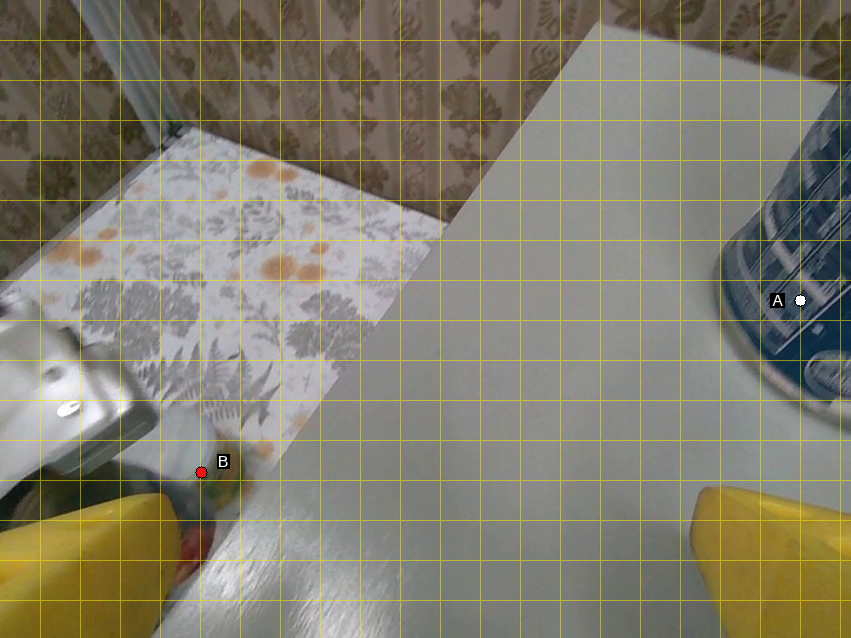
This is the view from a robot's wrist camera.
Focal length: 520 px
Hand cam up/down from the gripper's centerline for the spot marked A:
up
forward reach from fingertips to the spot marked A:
2.0 inches
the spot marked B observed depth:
16.1 inches
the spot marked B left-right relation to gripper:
left
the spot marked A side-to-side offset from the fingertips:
right 3.7 inches
